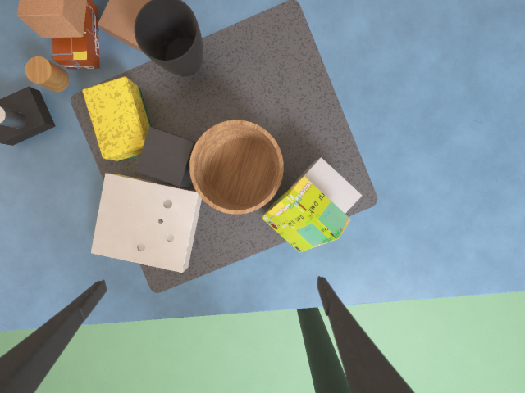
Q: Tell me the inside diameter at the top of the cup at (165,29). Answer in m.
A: 0.07
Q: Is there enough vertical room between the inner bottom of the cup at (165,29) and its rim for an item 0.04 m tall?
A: Yes
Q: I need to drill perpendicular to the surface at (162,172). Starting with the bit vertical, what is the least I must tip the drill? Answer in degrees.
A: 0
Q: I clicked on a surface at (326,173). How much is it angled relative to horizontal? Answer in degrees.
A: 0
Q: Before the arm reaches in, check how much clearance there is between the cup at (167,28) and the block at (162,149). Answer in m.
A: 0.07
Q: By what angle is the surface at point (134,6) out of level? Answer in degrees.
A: 0
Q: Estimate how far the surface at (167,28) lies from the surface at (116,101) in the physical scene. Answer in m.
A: 0.11
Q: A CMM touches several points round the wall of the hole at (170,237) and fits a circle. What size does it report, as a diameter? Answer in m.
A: 0.01
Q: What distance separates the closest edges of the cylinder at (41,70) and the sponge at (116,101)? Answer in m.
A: 0.05
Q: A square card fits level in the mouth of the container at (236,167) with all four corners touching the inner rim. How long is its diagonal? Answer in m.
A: 0.09
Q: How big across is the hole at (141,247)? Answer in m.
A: 0.01
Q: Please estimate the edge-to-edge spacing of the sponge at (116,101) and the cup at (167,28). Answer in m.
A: 0.04
